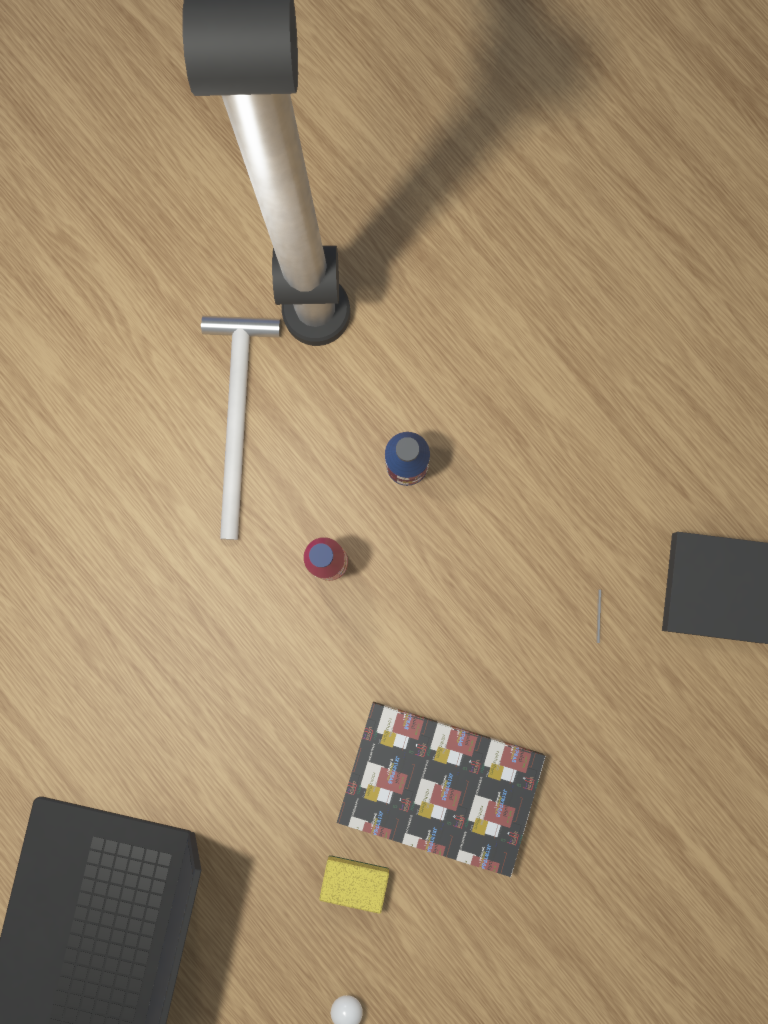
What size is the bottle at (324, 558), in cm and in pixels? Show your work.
Real size ~ 6.0 cm
Edge pixels: (309, 543), (341, 575)
Size in pixels = sqrt((341 - 309)**2 + (575 - 543)**2) = 45 px
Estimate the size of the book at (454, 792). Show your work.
Real size ~ 24.4 cm
Edge pixels: (355, 762), (528, 815)
Size in pixels = sqrt((528 - 355)**2 + (815 - 762)**2) = 181 px
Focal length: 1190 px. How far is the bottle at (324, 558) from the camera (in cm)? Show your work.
Distance = focal length * real size / size in pixels = 1190 * 6.0 / 45 = 158.7 cm
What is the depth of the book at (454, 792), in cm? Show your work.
Distance = focal length * real size / size in pixels = 1190 * 24.4 / 181 = 160.4 cm
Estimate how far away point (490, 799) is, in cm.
160.2
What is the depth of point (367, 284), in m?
1.703
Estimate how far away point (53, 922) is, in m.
1.618
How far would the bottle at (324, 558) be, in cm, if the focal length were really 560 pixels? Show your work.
Distance = focal length * real size / size in pixels = 560 * 6.0 / 45 = 74.7 cm
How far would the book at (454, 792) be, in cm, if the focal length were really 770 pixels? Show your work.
Distance = focal length * real size / size in pixels = 770 * 24.4 / 181 = 103.8 cm
